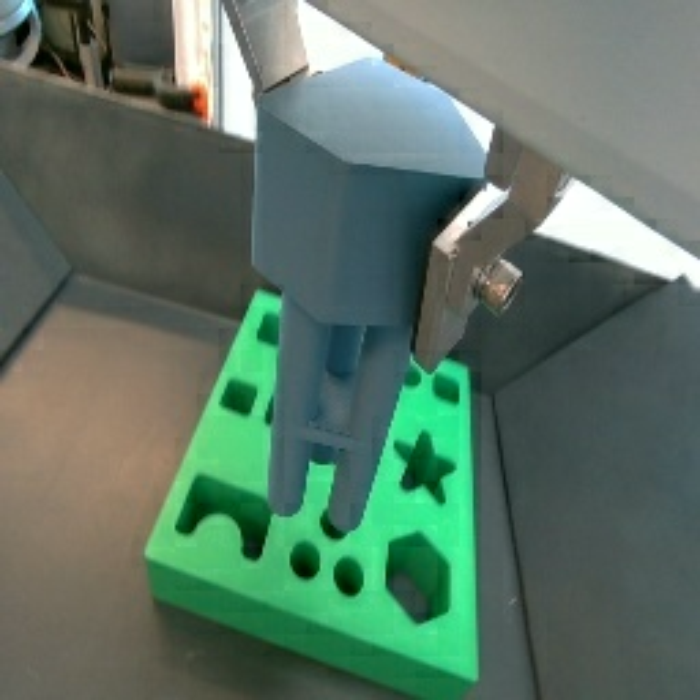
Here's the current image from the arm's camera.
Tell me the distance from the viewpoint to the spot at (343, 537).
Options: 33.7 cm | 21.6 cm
33.7 cm

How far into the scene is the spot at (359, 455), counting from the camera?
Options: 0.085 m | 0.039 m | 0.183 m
0.183 m

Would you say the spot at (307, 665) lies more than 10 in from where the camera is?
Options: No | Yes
Yes

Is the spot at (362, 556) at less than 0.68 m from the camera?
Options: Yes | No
Yes

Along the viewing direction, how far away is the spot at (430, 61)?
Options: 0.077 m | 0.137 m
0.077 m

